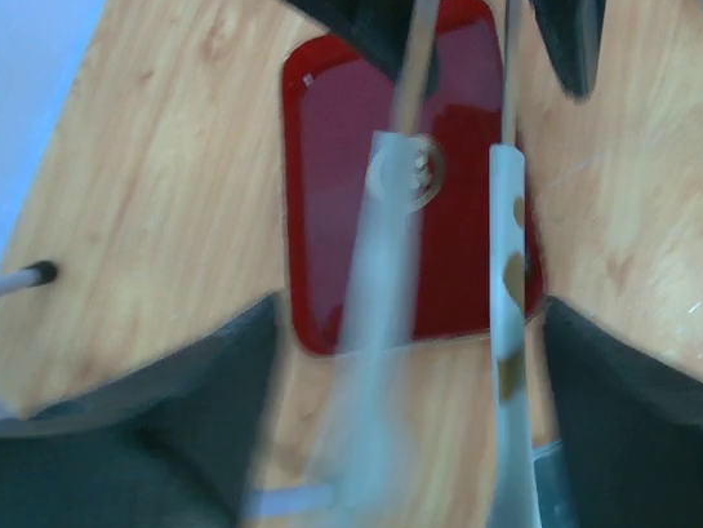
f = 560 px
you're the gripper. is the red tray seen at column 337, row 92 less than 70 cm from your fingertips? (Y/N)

Y

